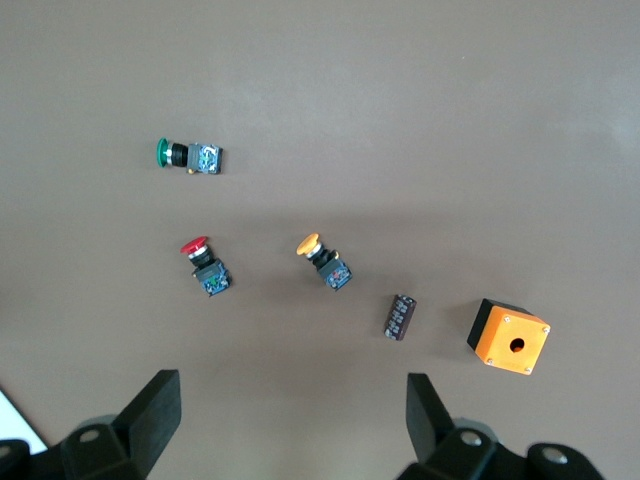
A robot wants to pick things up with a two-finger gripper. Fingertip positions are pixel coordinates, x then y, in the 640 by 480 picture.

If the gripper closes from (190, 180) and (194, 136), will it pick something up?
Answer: Yes

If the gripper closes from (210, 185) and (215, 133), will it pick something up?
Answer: Yes

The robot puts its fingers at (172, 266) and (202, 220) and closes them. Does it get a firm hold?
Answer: No

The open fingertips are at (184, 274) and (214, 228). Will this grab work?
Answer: Yes

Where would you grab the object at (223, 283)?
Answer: [[189, 273], [226, 255]]

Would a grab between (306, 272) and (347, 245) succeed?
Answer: Yes

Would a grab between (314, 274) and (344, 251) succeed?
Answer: Yes

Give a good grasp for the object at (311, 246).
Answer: [[310, 272], [340, 245]]

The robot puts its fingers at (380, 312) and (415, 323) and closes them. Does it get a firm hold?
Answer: Yes

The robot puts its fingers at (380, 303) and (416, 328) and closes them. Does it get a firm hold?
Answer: Yes

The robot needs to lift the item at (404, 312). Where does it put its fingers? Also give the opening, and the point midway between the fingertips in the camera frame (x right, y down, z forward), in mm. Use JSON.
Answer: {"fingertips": [[383, 311], [413, 319]], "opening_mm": 48, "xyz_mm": [113, 109, 572]}

